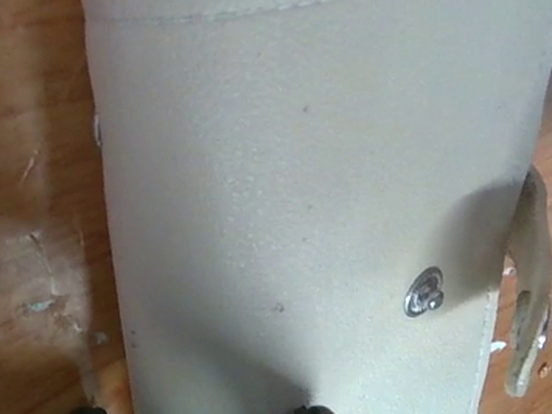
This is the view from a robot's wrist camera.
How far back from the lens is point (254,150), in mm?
I'd estimate 71mm.

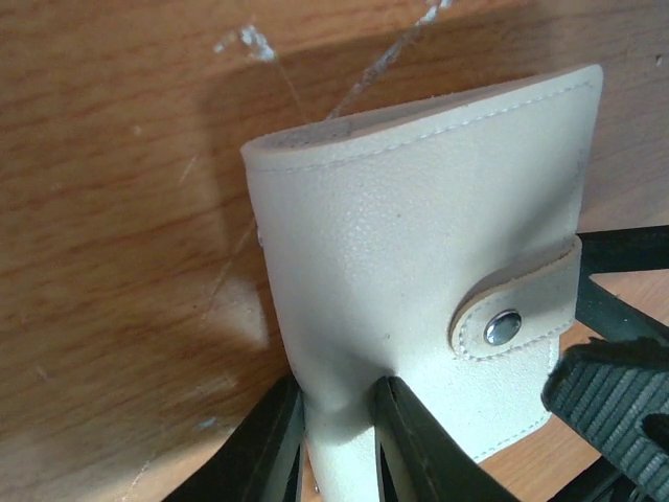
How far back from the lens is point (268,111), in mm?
I'd estimate 68mm.

